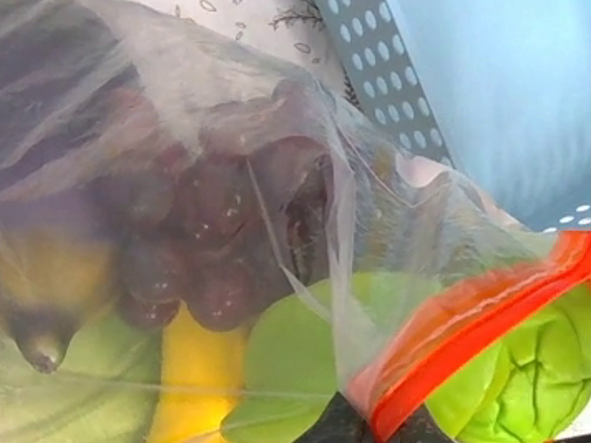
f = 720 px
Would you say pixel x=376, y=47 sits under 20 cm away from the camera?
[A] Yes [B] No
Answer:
[B] No
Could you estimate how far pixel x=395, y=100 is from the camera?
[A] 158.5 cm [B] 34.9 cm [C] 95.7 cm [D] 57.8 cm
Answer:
[B] 34.9 cm
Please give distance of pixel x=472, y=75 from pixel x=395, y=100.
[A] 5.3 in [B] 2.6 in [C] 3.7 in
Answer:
[C] 3.7 in
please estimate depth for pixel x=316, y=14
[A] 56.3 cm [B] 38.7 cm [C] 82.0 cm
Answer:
[B] 38.7 cm
